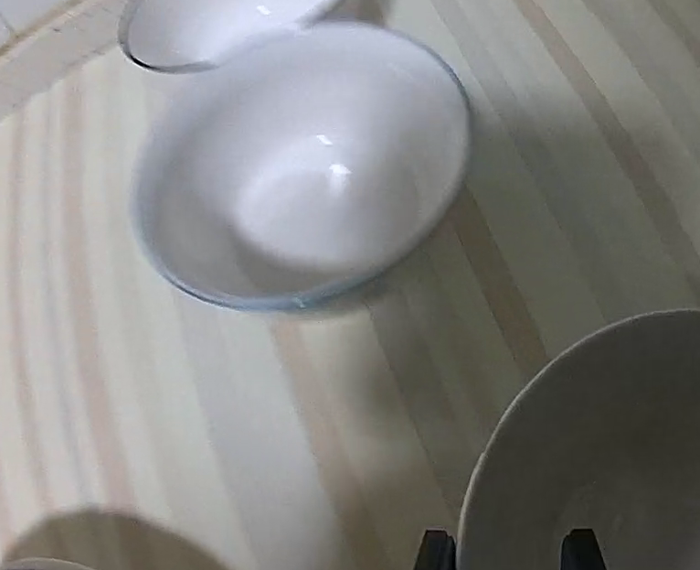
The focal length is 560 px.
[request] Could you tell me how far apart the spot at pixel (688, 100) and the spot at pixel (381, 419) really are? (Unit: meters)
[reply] 0.23 meters
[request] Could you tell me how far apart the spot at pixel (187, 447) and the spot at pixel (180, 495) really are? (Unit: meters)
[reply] 0.02 meters
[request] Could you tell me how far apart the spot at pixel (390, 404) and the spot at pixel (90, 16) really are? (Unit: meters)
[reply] 0.32 meters
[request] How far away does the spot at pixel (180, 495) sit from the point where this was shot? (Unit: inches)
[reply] 9 inches
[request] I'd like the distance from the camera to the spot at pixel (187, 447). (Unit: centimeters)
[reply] 23 centimeters
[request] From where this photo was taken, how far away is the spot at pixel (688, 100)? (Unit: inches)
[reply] 10 inches
